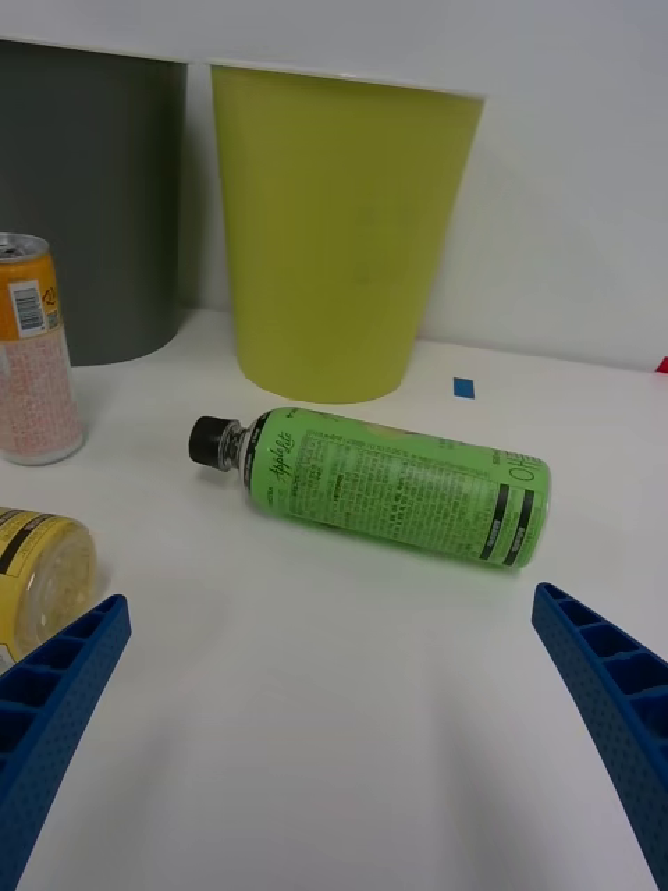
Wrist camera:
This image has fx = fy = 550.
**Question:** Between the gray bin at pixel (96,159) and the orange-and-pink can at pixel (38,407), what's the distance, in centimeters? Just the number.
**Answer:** 18.7

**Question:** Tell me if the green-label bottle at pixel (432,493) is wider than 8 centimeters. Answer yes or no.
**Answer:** no

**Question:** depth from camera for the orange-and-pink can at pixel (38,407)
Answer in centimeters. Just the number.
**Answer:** 32.9

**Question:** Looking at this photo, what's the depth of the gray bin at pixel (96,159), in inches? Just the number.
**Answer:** 15.0

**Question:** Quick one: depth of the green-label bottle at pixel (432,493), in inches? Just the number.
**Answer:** 11.3

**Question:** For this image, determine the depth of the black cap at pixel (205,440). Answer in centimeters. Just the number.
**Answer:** 32.6

